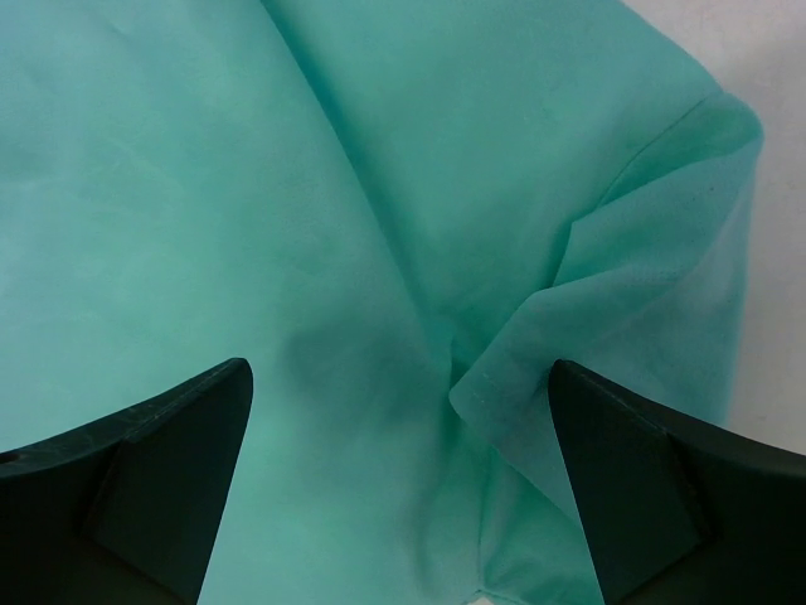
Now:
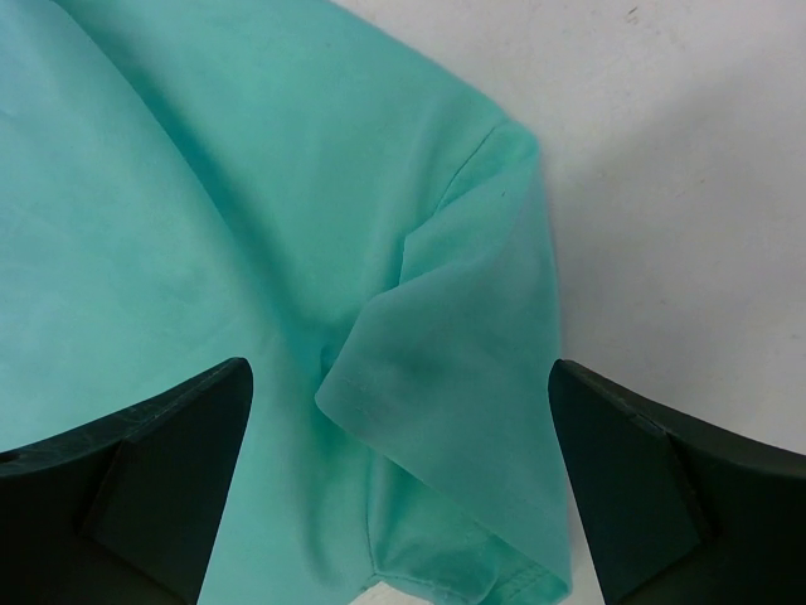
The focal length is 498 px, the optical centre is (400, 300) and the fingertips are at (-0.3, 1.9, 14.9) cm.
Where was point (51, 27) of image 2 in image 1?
out of view
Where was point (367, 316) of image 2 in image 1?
[521, 315]
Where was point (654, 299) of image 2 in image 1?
out of view
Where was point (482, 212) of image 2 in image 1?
[674, 204]
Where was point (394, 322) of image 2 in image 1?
[550, 324]
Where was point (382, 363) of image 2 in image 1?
[529, 368]
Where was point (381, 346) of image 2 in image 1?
[531, 349]
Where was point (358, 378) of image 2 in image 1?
[502, 381]
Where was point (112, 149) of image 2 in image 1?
[241, 89]
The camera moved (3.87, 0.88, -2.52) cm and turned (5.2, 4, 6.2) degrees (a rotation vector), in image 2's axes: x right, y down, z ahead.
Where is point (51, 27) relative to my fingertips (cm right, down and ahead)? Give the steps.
In image 1: out of view, so can't triangulate
Depth: about 17.3 cm
Right of the camera: about -12.3 cm
Down from the camera: about -9.6 cm
Offset = (right, down, depth) - fingertips = (-12.3, -9.6, 17.3) - (-0.3, 1.9, 14.9) = (-12.0, -11.5, 2.4) cm
If I closed now, would that point be between the fingertips? no
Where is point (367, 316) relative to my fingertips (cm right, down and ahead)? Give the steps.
In image 1: (521, 315)
Lens distortion: small
Without the rotation = (521, 315) rotated by (-5.2, -4, -6.2) degrees = (489, 349)
Disparity in x = 489 - 367 = 122 px
Pixels from centre = 489 - 400 = 89 px
Depth = (focal length * move right - pixels from centre * move ahead) / disparity = (498 * 3.87 - 89 * (-2.52)) / 122 = (1927.26 - (-224.28)) / 122 = 2151.54 / 122 = 17.6 cm
Right of the camera = (x - centre x) * depth / focal length = (367 - 400) * 17.6 / 498 = -1.2 cm
Down from the camera = (y - centre y) * depth / focal length = (316 - 300) * 17.6 / 498 = 0.6 cm
Offset = (right, down, depth) - fingertips = (-1.2, 0.6, 17.6) - (-0.3, 1.9, 14.9) = (-0.9, -1.3, 2.7) cm
If I closed now, would that point be between the fingertips? no
